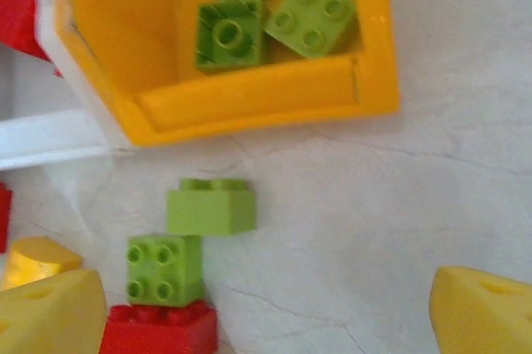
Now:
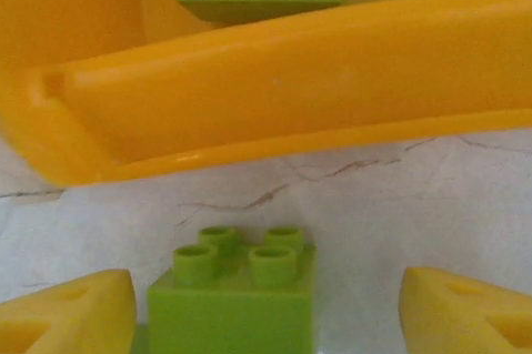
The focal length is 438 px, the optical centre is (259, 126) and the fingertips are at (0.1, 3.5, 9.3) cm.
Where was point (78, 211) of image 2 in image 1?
[144, 174]
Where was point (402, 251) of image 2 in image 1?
[294, 191]
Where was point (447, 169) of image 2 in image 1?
[317, 152]
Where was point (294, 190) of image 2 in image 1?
[245, 162]
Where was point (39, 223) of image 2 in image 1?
[124, 180]
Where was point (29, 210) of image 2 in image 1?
[120, 174]
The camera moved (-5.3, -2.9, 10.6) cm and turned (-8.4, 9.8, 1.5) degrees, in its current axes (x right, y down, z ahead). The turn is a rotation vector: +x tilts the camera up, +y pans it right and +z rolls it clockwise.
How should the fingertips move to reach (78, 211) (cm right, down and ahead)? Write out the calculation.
Match in image 1: (144, 174)
Lens distortion: small
Without the rotation = (144, 174) rotated by (8.4, -9.8, -1.5) degrees = (61, 115)
Shift in y = 115 − 211 = -96 px
Pixels from centre = 115 − 126 = -11 px
Depth = (focal length × move down − pixels from centre × move ahead) / shift = (438 × (-2.9) − (-11) × 10.6) / (-96) = (-1270.2 − (-116.6)) / (-96) = -1153.6 / (-96) = 12.0 cm
Right of the camera = (x − centre x) × depth / focal length = (78 − 259) × 12.0 / 438 = -5.0 cm
Down from the camera = (y − centre y) × depth / focal length = (211 − 126) × 12.0 / 438 = 2.3 cm
Offset = (right, down, depth) − fingertips = (-5.0, 2.3, 12.0) − (0.1, 3.5, 9.3) = (-5.1, -1.2, 2.7) cm
Between the fingers? no
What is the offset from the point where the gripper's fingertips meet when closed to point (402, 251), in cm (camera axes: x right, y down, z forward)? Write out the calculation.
Match in image 1: (294, 191)
Lens distortion: small
Without the rotation = (294, 191) rotated by (8.4, -9.8, -1.5) degrees = (220, 126)
Shift in x = 220 − 402 = -182 px
Pixels from centre = 220 − 259 = -39 px
Depth = (focal length × move right − pixels from centre × move ahead) / shift = (438 × (-5.3) − (-39) × 10.6) / (-182) = (-2321.4 − (-413.4)) / (-182) = -1908 / (-182) = 10.5 cm
Right of the camera = (x − centre x) × depth / focal length = (402 − 259) × 10.5 / 438 = 3.4 cm
Down from the camera = (y − centre y) × depth / focal length = (251 − 126) × 10.5 / 438 = 3.0 cm
Offset = (right, down, depth) − fingertips = (3.4, 3.0, 10.5) − (0.1, 3.5, 9.3) = (3.3, -0.5, 1.2) cm
Between the fingers? maybe
